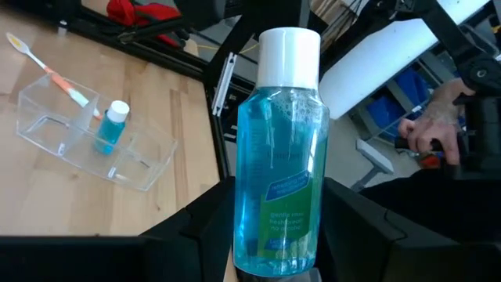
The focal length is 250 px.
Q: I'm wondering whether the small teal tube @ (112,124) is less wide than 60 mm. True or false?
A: true
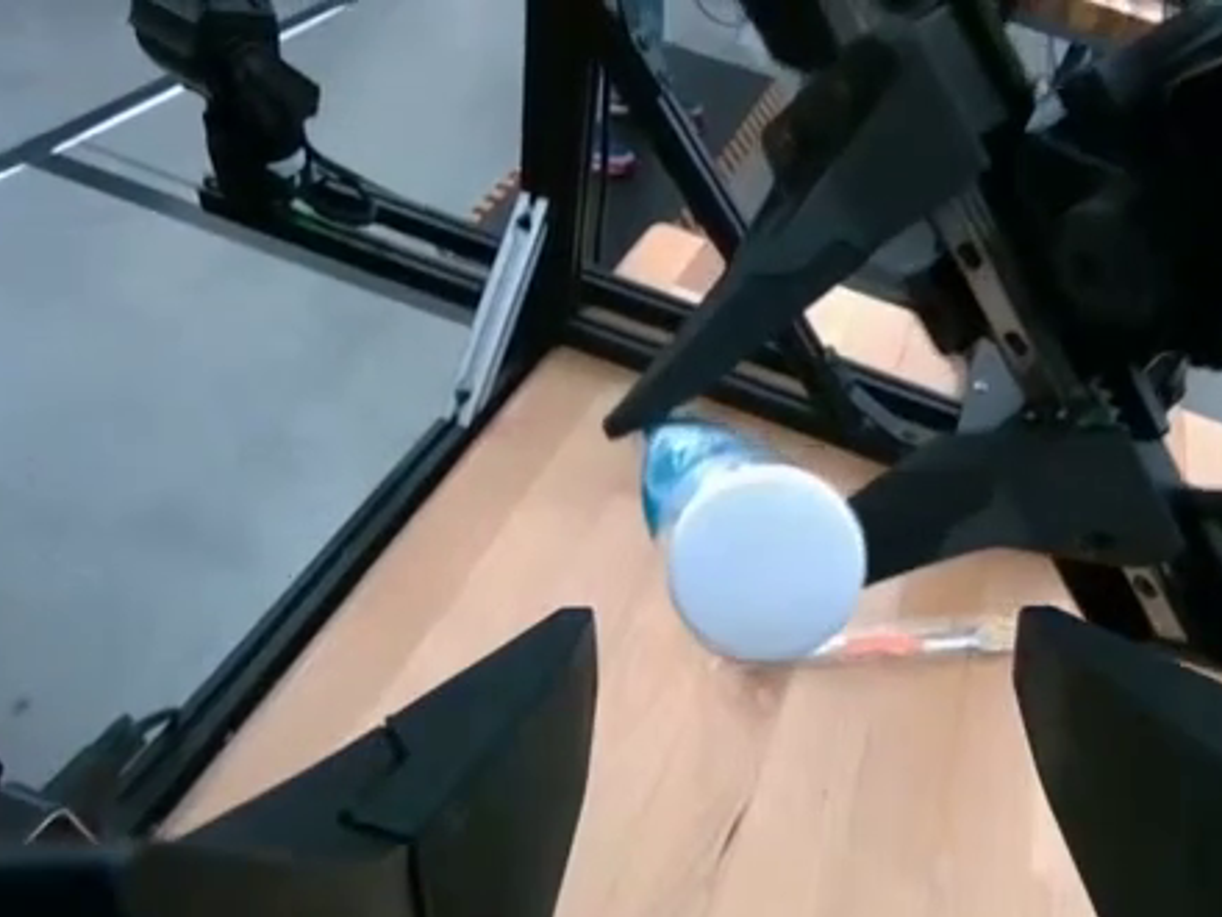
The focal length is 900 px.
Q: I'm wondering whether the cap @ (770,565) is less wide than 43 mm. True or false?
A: true
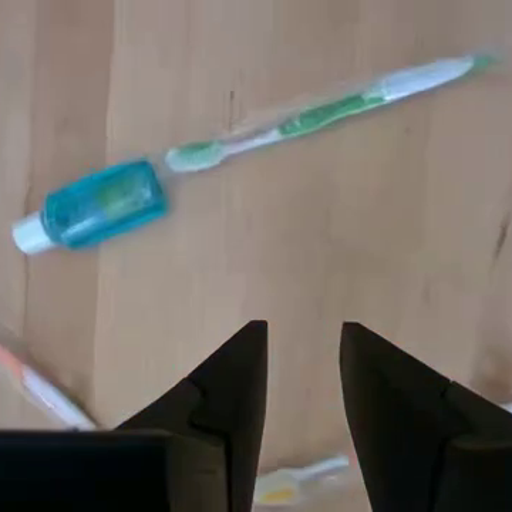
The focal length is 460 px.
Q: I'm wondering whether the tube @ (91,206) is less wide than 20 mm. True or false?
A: false
